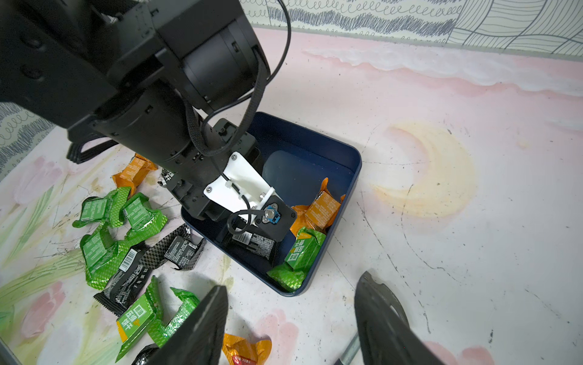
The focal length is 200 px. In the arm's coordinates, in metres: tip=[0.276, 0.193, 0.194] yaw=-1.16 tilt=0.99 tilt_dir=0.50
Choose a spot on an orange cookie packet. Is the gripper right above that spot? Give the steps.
Orange cookie packet: at (316, 216)
Going straight down, the gripper lands at: (309, 302)
Error right in the picture: about 0.014 m
Error up in the picture: about 0.093 m
Picture right, in the arm's axes = (cos(yaw), sin(yaw)) = (cos(-1.16), sin(-1.16)) = (0.399, -0.917)
Picture up, in the arm's axes = (-sin(yaw), cos(yaw)) = (0.917, 0.399)
Move = error right * picture right + error up * picture up = 0.014 * (0.399, -0.917) + 0.093 * (0.917, 0.399) = (0.091, 0.024) m
Goal = tip + move = (0.276, 0.193) + (0.091, 0.024) = (0.367, 0.217) m
Length of the move = sqrt(0.091^2 + 0.024^2) = 0.094 m
Lined up (within 0.02 m)? 0.094 >= 0.02, so no
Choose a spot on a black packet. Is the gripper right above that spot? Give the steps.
Black packet: at (126, 283)
Going straight down, the gripper lands at: (309, 302)
Error right in the picture: about -0.244 m
Error up in the picture: about 0.018 m
Picture right, in the arm's axes = (cos(yaw), sin(yaw)) = (cos(-1.16), sin(-1.16)) = (0.399, -0.917)
Picture up, in the arm's axes = (-sin(yaw), cos(yaw)) = (0.917, 0.399)
Move = error right * picture right + error up * picture up = -0.244 * (0.399, -0.917) + 0.018 * (0.917, 0.399) = (-0.081, 0.231) m
Goal = tip + move = (0.276, 0.193) + (-0.081, 0.231) = (0.195, 0.424) m
Length of the move = sqrt((-0.081)^2 + 0.231^2) = 0.245 m
Lined up (within 0.02 m)? 0.245 >= 0.02, so no
